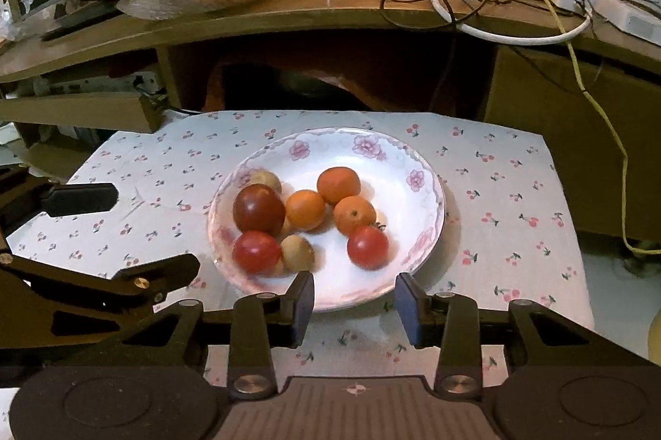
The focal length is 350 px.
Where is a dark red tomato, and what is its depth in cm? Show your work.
Pixel: (259, 209)
Endpoints: (232, 205), (285, 212)
Size in the image = √((285 - 232)² + (212 - 205)²) = 53 px
True size ≈ 4.0 cm
Distance = focal length · true size / size in the image = 350 · 4.0 / 53 = 26.4 cm
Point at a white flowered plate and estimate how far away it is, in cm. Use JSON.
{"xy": [403, 202], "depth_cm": 28.0}
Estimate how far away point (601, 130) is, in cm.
32.3
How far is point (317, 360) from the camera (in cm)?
20.6
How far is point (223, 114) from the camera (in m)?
0.415
